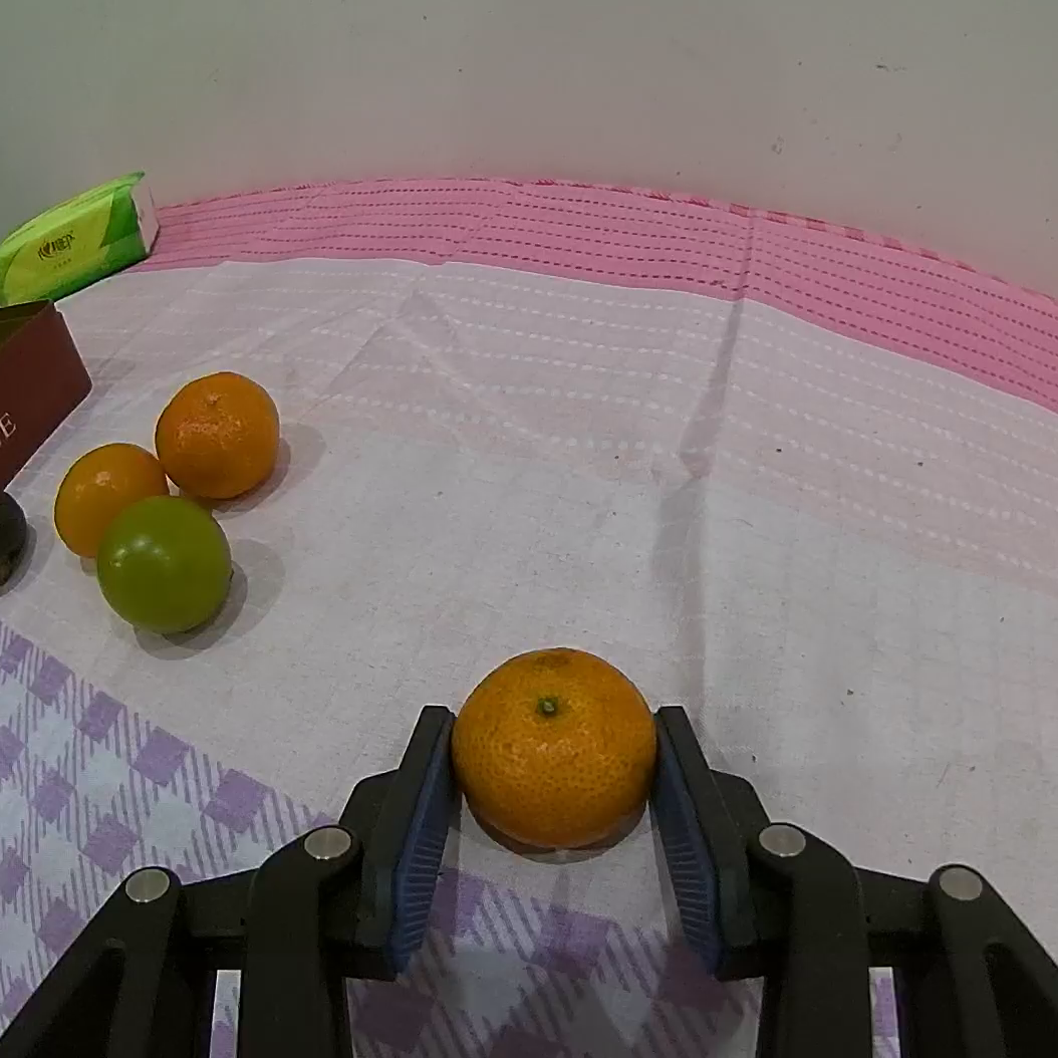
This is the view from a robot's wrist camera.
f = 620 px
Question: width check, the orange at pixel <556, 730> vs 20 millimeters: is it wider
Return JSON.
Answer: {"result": true}

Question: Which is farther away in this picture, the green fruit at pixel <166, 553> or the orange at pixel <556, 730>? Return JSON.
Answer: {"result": "green fruit"}

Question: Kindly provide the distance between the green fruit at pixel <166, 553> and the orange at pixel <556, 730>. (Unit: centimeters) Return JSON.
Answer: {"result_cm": 9.9}

